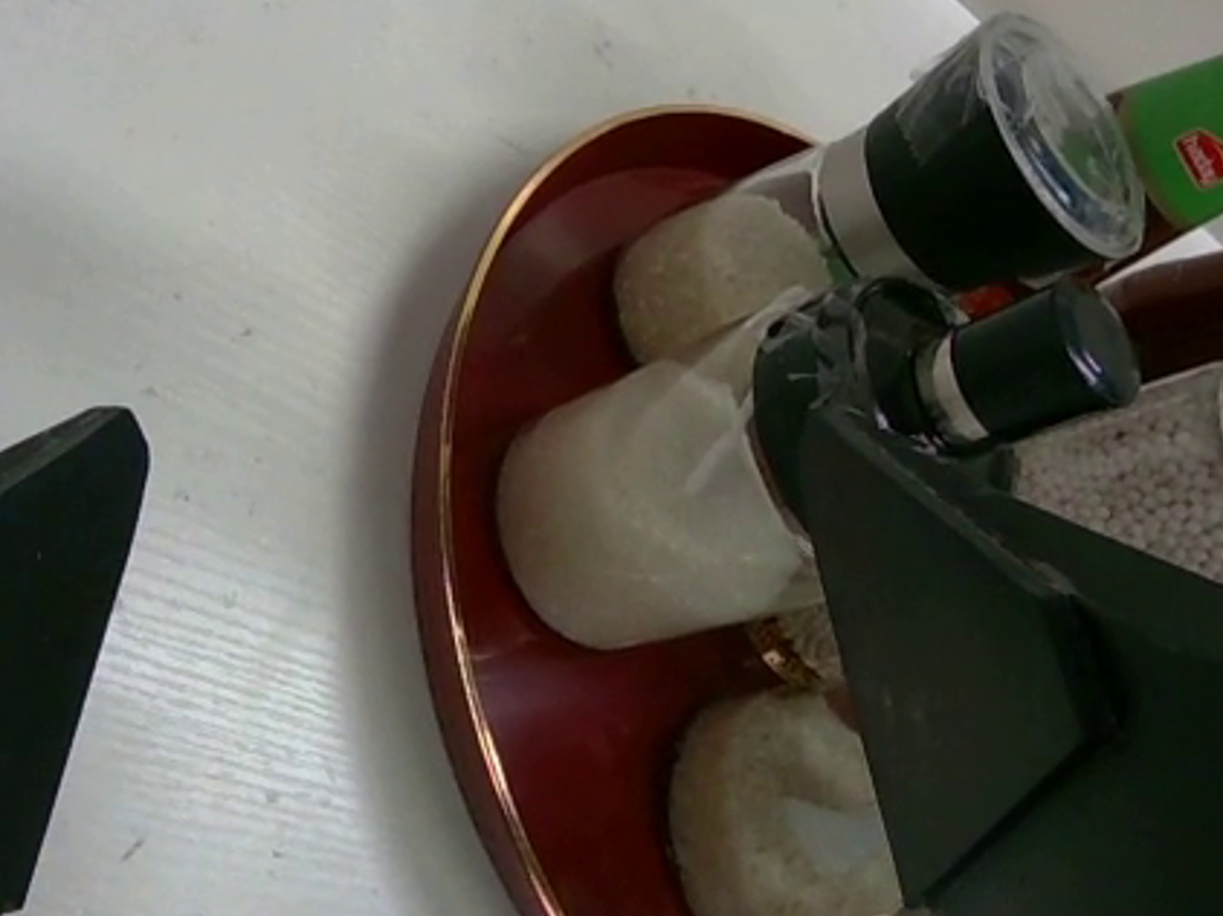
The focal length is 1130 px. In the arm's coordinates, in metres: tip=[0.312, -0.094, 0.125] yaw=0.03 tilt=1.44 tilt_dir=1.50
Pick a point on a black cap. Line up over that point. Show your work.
Black cap: pixel (1041, 363)
Where the gripper would land: (137, 612)
Offset right in the picture ≈ 0.099 m
Offset up in the picture ≈ 0.029 m
Picture right, in the arm's axes = (cos(yaw), sin(yaw)) = (cos(0.03), sin(0.03)) = (1.000, 0.030)
Picture up, in the arm's axes = (-sin(yaw), cos(yaw)) = (-0.030, 1.000)
Move = offset right * picture right + offset up * picture up = 0.099 * (1.000, 0.030) + 0.029 * (-0.030, 1.000) = (0.098, 0.032) m
Goal = tip + move = (0.312, -0.094) + (0.098, 0.032) = (0.410, -0.062) m
Distance to move = sqrt(0.098^2 + 0.032^2) = 0.103 m
Lined up already (within 0.02 m)? 0.103 >= 0.02, so no
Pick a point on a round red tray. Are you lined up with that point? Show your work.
Round red tray: pixel (560, 729)
Where the gripper would land: (137, 612)
Offset right in the picture ≈ 0.107 m
Offset up in the picture ≈ -0.011 m
Picture right, in the arm's axes = (cos(yaw), sin(yaw)) = (cos(0.03), sin(0.03)) = (1.000, 0.030)
Picture up, in the arm's axes = (-sin(yaw), cos(yaw)) = (-0.030, 1.000)
Move = offset right * picture right + offset up * picture up = 0.107 * (1.000, 0.030) + (-0.011) * (-0.030, 1.000) = (0.107, -0.008) m
Goal = tip + move = (0.312, -0.094) + (0.107, -0.008) = (0.419, -0.102) m
Distance to move = sqrt(0.107^2 + (-0.008)^2) = 0.107 m
Lined up (within 0.02 m)? 0.107 >= 0.02, so no
